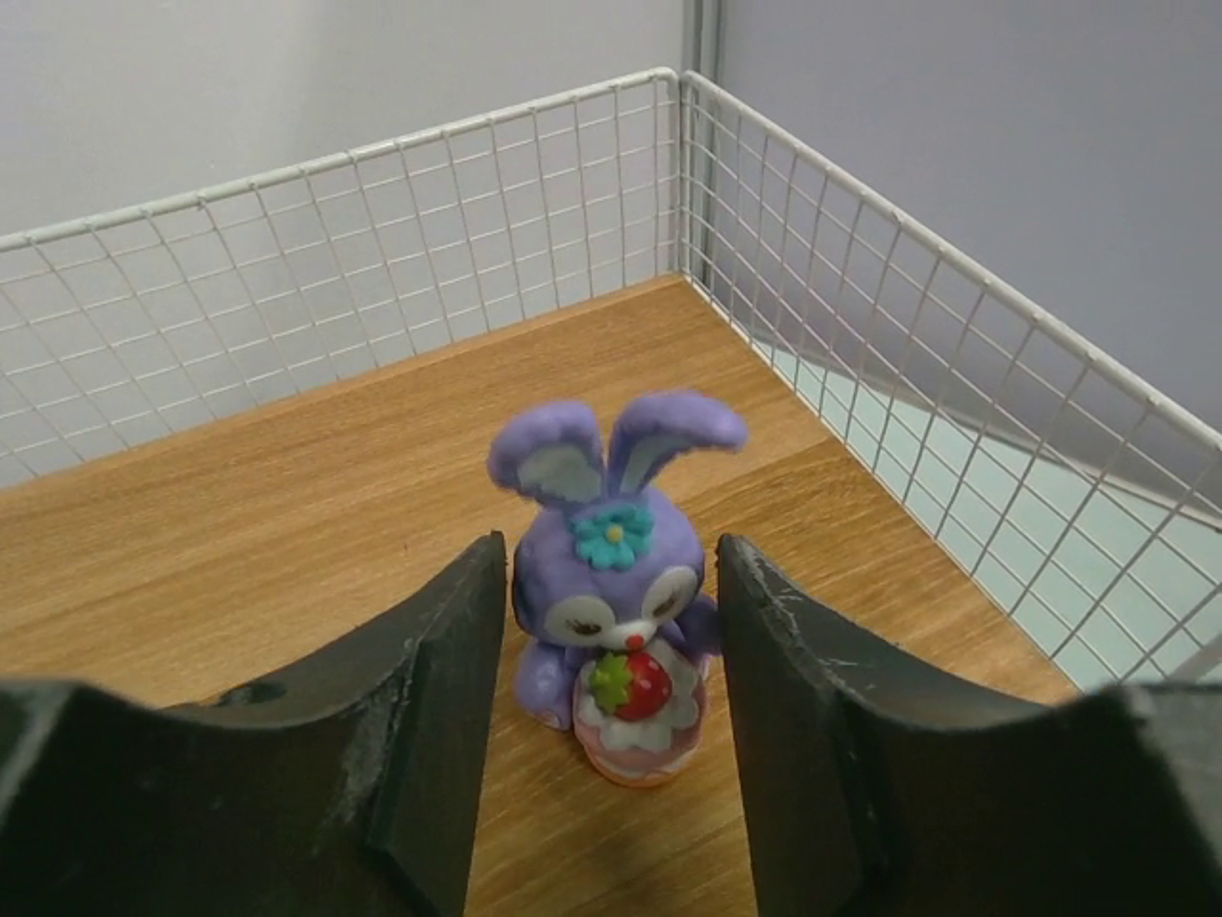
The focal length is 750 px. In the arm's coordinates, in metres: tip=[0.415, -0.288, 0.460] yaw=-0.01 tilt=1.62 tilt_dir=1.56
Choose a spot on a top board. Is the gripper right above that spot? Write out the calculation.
Top board: pixel (287, 516)
Spot straight below the gripper: (618, 640)
Gap right in the picture ~ -0.090 m
Gap up in the picture ~ 0.039 m
Picture right, in the arm's axes = (cos(yaw), sin(yaw)) = (cos(-0.01), sin(-0.01)) = (1.000, -0.010)
Picture up, in the arm's axes = (-sin(yaw), cos(yaw)) = (0.010, 1.000)
Move = gap right * picture right + gap up * picture up = -0.090 * (1.000, -0.010) + 0.039 * (0.010, 1.000) = (-0.090, 0.040) m
Goal = tip + move = (0.415, -0.288) + (-0.090, 0.040) = (0.325, -0.248) m
Length of the move = sqrt((-0.090)**2 + 0.040**2) = 0.098 m
Lined up (within 0.02 m)? 0.098 >= 0.02, so no
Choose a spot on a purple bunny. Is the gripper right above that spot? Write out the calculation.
Purple bunny: pixel (611, 612)
Spot straight below the gripper: (618, 640)
Gap right in the picture ~ 0.001 m
Gap up in the picture ~ -0.019 m, ignoring height (the point only appears above the landing spot because of the viewpoint)
Picture right, in the arm's axes = (cos(yaw), sin(yaw)) = (cos(-0.01), sin(-0.01)) = (1.000, -0.010)
Picture up, in the arm's axes = (-sin(yaw), cos(yaw)) = (0.010, 1.000)
Move = gap right * picture right + gap up * picture up = 0.001 * (1.000, -0.010) + (-0.019) * (0.010, 1.000) = (0.001, -0.019) m
Goal = tip + move = (0.415, -0.288) + (0.001, -0.019) = (0.416, -0.307) m
Length of the move = sqrt(0.001**2 + (-0.019)**2) = 0.019 m
Lined up (within 0.02 m)? 0.019 < 0.02, so yes
